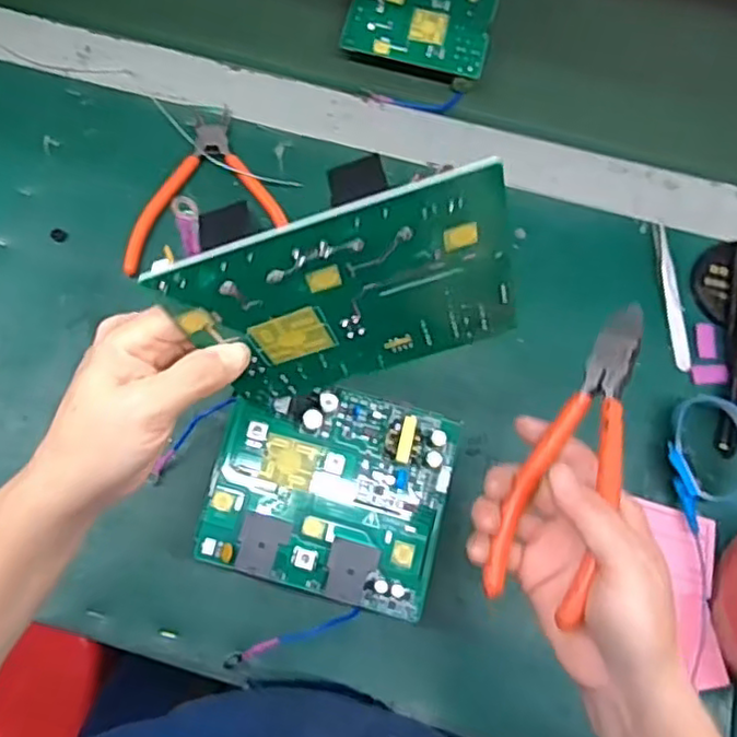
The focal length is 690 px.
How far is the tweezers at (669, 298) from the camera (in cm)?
51.5
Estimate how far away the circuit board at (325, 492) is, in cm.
39.7
